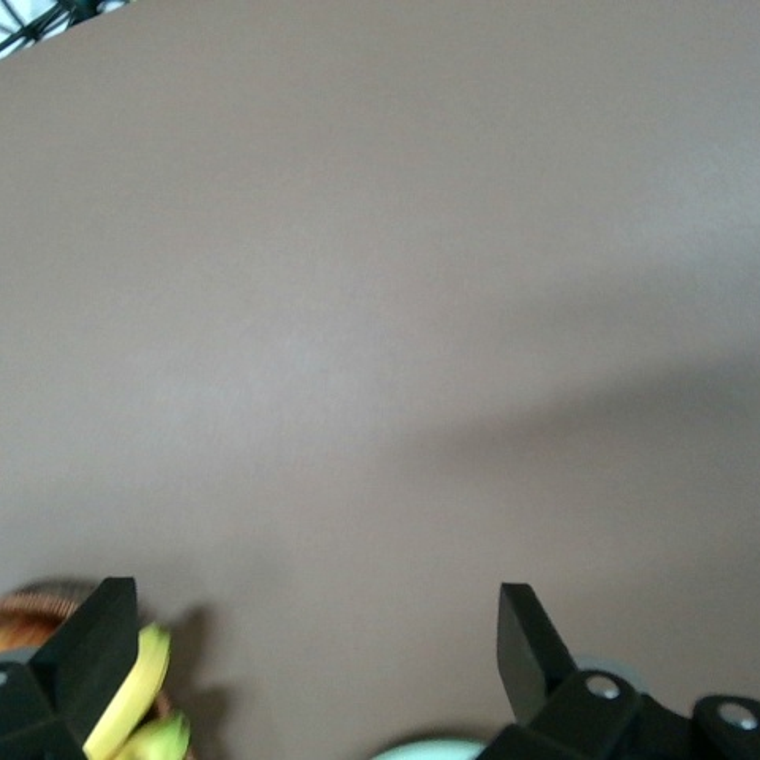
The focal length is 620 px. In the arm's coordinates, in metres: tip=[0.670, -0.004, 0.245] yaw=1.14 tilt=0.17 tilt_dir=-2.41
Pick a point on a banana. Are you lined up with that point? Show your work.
Banana: at (129, 705)
Where the gripper would land: (402, 471)
Offset right in the picture ≈ -0.167 m
Offset up in the picture ≈ -0.139 m
Picture right, in the arm's axes = (cos(yaw), sin(yaw)) = (cos(1.14), sin(1.14)) = (0.418, 0.909)
Picture up, in the arm's axes = (-sin(yaw), cos(yaw)) = (-0.909, 0.418)
Move = offset right · picture right + offset up · picture up = -0.167 · (0.418, 0.909) + (-0.139) · (-0.909, 0.418) = (0.057, -0.210) m
New position = tip + move = (0.670, -0.004) + (0.057, -0.210) = (0.727, -0.214) m
Length of the move = √(0.057² + (-0.210)²) = 0.218 m
Lined up (within 0.02 m)? 0.218 ≥ 0.02, so no
